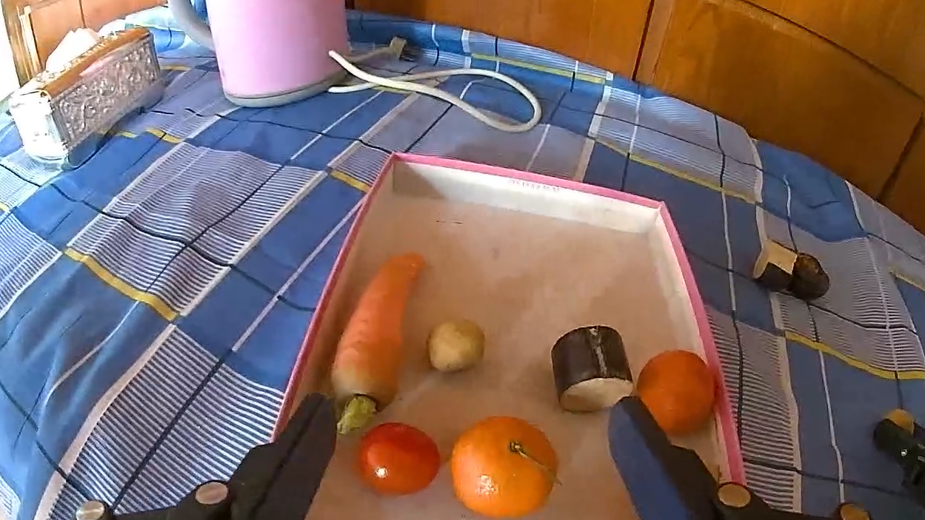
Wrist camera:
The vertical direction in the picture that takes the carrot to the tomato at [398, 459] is down.
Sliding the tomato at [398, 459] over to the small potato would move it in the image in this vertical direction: up.
